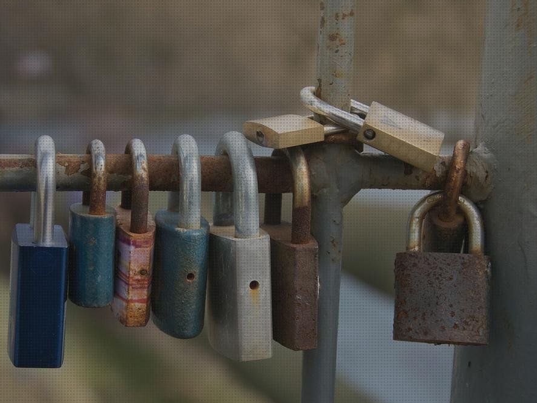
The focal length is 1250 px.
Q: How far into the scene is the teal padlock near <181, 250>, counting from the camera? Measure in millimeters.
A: around 443 millimeters
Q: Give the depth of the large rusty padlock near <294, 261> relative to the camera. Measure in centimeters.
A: around 44.9 centimeters
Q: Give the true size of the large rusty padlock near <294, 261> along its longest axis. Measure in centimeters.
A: around 7.3 centimeters
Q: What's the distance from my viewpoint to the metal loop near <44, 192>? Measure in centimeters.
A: around 43.0 centimeters
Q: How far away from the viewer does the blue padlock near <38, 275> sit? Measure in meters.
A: around 0.429 meters
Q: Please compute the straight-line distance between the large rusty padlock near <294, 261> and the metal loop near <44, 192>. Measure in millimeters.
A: around 93 millimeters
